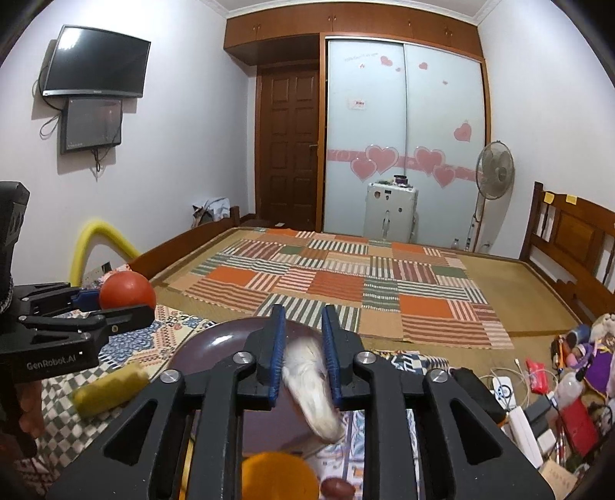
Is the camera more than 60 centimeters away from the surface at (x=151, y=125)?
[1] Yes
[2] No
[1] Yes
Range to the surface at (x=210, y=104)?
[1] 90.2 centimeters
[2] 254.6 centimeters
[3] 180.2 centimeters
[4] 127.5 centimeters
[3] 180.2 centimeters
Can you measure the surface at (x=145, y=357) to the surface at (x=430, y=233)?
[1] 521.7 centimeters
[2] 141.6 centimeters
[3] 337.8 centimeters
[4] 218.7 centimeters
[4] 218.7 centimeters
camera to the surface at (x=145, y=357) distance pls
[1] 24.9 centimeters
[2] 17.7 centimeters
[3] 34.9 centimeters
[1] 24.9 centimeters
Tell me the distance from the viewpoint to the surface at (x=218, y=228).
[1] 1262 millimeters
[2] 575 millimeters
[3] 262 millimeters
[1] 1262 millimeters
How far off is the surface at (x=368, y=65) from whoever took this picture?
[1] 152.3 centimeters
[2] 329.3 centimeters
[1] 152.3 centimeters
